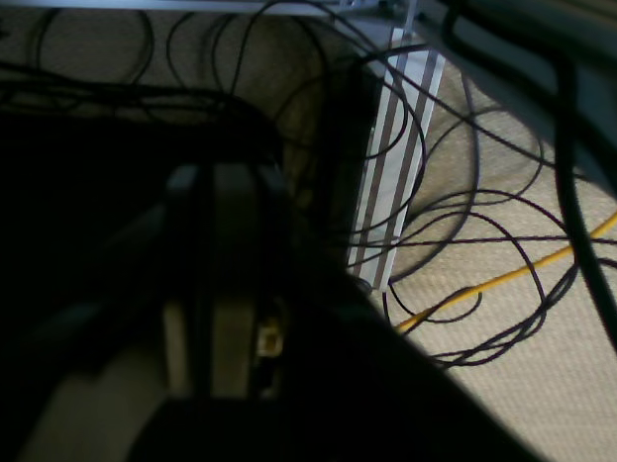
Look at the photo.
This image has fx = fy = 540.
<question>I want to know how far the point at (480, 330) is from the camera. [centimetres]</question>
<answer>It's 89.1cm away.</answer>
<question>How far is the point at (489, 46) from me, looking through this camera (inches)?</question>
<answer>About 12.6in from the camera.</answer>
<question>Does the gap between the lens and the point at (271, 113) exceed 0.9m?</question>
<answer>Nope.</answer>
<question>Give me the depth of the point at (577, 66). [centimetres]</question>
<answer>It's roughly 26.6cm from the lens.</answer>
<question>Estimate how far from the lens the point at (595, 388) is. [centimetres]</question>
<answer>It's roughly 100.6cm from the lens.</answer>
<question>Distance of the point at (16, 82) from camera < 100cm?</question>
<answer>Yep.</answer>
